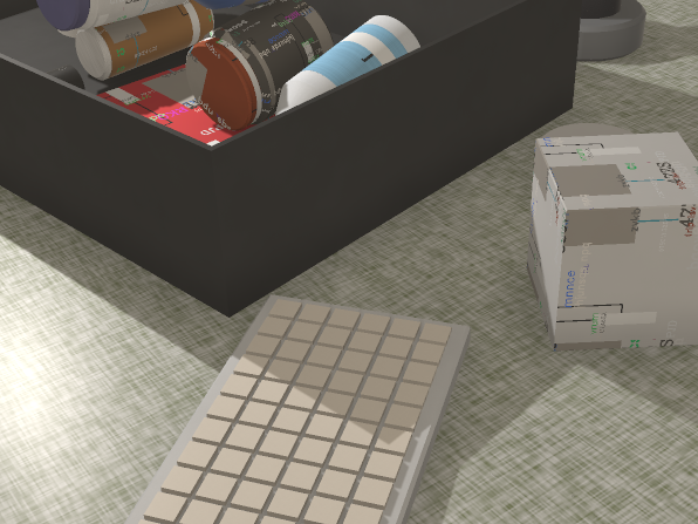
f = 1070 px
Check if the can @ (142, 39) is closer to camera than the surface at (230, 368). Yes or no? Answer: No
How much deeper does the surface at (587, 56) sit in the image than the surface at (385, 243)? Report lengths in centimeters. Number only. Answer: 24.9
How far back from the lens is the box @ (622, 240)? Report lengths in centimeters. Number only. Answer: 60.4
I want to know how far the surface at (553, 56) is from the box @ (622, 240). Report lengths in centimeters. Number only. Answer: 30.8
